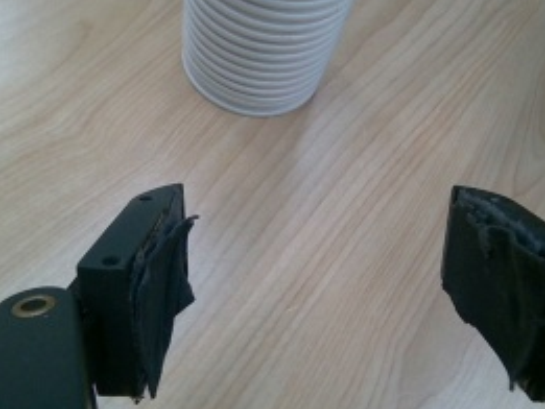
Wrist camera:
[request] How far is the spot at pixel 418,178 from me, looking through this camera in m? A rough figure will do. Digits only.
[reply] 0.22
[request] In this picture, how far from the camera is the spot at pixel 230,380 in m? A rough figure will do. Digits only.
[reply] 0.17
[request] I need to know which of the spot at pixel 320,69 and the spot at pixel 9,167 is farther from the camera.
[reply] spot at pixel 320,69
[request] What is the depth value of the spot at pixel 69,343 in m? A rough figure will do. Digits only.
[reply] 0.06
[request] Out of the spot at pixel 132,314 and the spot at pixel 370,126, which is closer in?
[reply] spot at pixel 132,314
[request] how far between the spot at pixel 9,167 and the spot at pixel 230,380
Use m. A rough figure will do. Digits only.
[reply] 0.12
